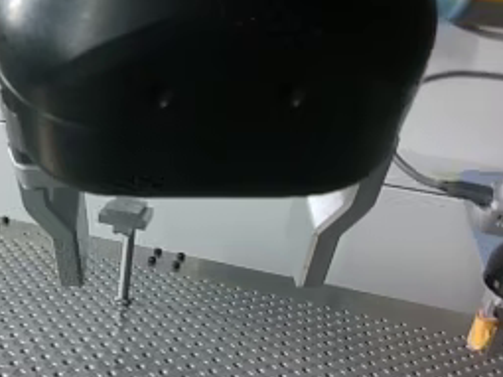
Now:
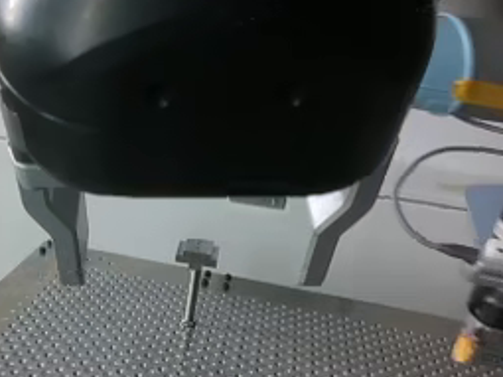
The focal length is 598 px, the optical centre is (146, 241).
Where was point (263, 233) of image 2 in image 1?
[240, 223]
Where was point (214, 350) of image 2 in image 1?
[146, 331]
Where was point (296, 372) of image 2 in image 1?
[240, 357]
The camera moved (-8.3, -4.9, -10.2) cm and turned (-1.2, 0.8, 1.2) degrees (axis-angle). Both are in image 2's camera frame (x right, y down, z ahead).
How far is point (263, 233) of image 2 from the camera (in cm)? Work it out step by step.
Same point in image 1: (240, 223)
Lens distortion: small
Corrected for the turn = (240, 223) rotated by (1.2, -0.8, -1.2) degrees = (231, 209)
Parallax in x = 231 - 263 = -32 px
Pixels from centre = 231 - 146 = 85 px
Depth = (focal length * move right - pixels from centre * move ahead) / parallax = (598 * (-8.3) - 85 * (-10.2)) / (-32) = (-4963.4 - (-867)) / (-32) = -4096.4 / (-32) = 128.0 cm
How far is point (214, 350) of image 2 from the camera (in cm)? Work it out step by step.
Same point in image 1: (146, 331)
Lens distortion: small
Corrected for the turn = (146, 331) rotated by (1.2, -0.8, -1.2) degrees = (139, 318)
Parallax in x = 139 - 214 = -75 px
Pixels from centre = 139 - 146 = -7 px
Depth = (focal length * move right - pixels from centre * move ahead) / parallax = (598 * (-8.3) - (-7) * (-10.2)) / (-75) = (-4963.4 - 71.4) / (-75) = -5034.8 / (-75) = 67.1 cm
